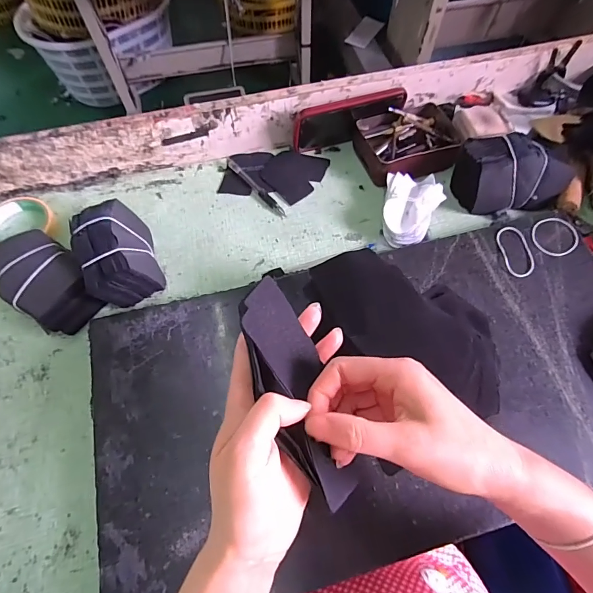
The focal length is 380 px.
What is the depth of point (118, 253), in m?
0.402
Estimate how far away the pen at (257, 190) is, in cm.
52.4
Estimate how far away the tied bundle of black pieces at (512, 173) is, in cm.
48.4
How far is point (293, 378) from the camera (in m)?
0.247
